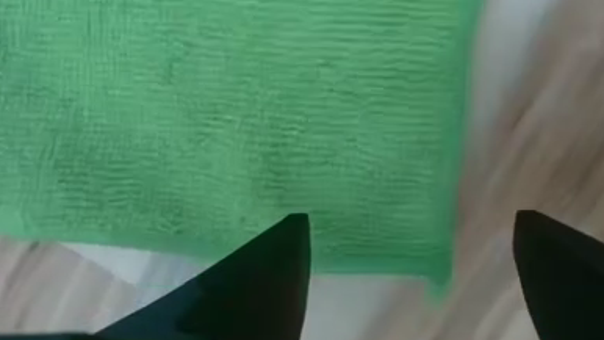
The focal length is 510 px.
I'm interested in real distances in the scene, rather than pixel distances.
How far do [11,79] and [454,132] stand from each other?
10.7 centimetres

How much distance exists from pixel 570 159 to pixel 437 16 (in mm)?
44

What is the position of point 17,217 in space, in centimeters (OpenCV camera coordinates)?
(-7.3, 1.2, 14.2)

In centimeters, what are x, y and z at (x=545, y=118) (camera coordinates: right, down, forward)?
(5.4, -1.1, 10.6)

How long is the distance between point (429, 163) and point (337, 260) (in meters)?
0.033

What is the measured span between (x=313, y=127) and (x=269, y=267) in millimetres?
46

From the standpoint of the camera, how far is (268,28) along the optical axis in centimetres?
11.4

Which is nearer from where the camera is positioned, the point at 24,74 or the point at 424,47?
the point at 424,47

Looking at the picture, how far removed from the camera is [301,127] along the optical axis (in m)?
0.118

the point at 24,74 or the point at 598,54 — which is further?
the point at 24,74

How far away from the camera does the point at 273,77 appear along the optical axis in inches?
4.59

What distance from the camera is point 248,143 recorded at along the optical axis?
0.400 ft

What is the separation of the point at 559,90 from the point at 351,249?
60 mm

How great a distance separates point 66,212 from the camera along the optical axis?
13.7cm

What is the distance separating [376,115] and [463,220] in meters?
0.032

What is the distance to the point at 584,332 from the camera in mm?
75

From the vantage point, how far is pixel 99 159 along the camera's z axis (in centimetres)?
13.1

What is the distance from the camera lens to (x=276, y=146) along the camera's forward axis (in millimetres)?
120

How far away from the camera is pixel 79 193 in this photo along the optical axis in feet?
0.442

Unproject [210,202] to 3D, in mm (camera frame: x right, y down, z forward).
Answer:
(-22, 8, 128)
